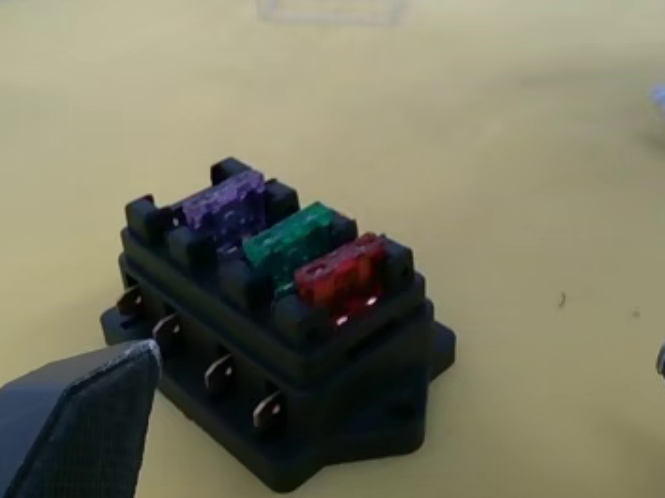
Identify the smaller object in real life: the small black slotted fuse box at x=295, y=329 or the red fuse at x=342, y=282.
The red fuse

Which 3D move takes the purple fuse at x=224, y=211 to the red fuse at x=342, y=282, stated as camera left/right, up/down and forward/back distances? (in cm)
Right 2.5 centimeters; down 1.5 centimeters; back 1.9 centimeters

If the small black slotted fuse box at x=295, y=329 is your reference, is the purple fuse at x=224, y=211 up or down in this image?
Up

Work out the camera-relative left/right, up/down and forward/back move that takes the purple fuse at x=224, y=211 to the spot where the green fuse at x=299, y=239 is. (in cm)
Right 1.6 centimeters; down 0.7 centimeters; back 1.0 centimeters

